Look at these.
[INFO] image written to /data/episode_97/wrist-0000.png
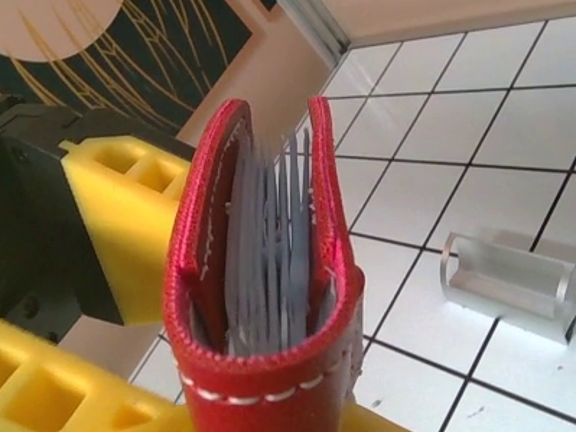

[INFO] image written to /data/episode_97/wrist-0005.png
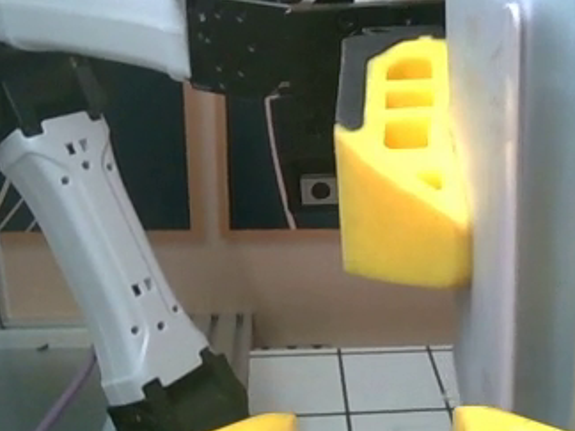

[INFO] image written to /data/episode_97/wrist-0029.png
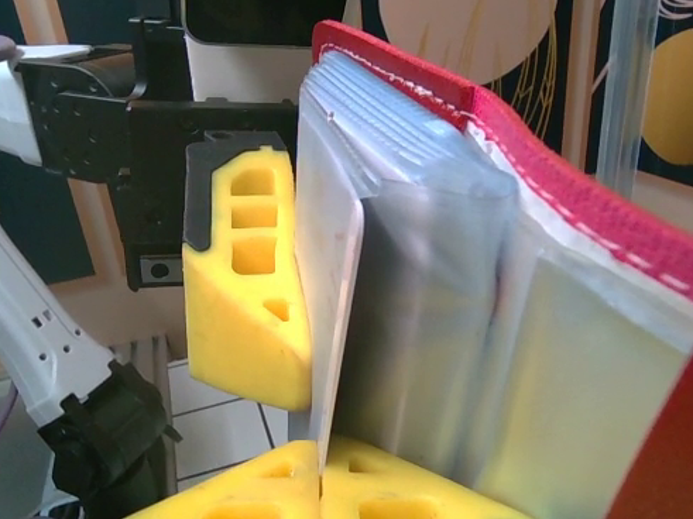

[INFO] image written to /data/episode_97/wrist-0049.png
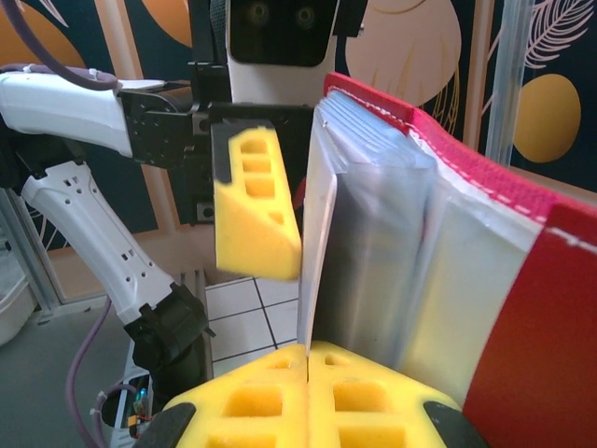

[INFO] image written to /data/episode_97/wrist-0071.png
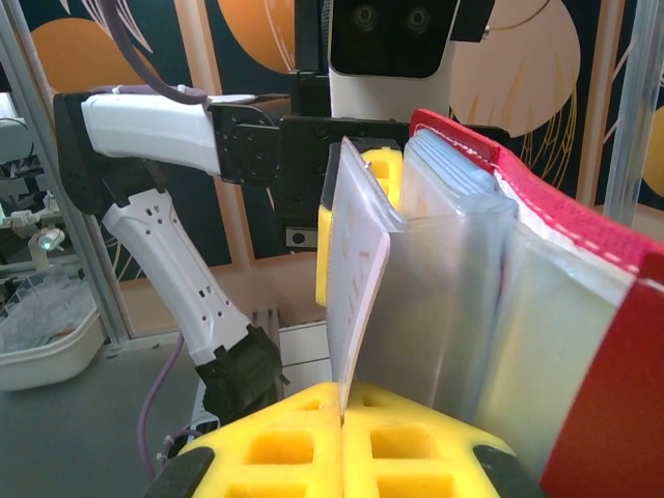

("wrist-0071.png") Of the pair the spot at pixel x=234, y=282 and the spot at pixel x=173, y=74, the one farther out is the spot at pixel x=234, y=282.
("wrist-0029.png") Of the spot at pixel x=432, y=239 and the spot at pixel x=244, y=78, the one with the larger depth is the spot at pixel x=244, y=78.
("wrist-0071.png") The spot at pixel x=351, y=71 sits 15.8 cm from the camera.
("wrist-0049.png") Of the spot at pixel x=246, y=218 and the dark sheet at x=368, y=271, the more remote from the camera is the spot at pixel x=246, y=218.
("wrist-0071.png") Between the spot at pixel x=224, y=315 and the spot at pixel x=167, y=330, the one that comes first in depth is the spot at pixel x=224, y=315.
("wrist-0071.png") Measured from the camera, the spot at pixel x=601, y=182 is 82.9 cm away.
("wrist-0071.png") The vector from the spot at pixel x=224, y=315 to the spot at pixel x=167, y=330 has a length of 37.8 cm.
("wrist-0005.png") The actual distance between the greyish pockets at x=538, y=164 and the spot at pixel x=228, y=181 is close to 70.6 cm.
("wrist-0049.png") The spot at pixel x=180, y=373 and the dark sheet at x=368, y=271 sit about 45.1 cm from each other.
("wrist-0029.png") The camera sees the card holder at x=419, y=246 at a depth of 6.7 cm.
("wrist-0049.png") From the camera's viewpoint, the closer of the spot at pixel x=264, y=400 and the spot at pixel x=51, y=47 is the spot at pixel x=264, y=400.
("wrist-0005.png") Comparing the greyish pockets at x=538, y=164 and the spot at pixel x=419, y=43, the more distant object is the spot at pixel x=419, y=43.
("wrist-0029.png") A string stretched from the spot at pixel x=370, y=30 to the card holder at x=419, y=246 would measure 71.0 cm.
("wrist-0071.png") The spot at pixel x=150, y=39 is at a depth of 61.5 cm.
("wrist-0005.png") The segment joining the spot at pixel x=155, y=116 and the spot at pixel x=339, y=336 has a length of 34.2 cm.
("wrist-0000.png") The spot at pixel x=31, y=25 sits 66.1 cm from the camera.
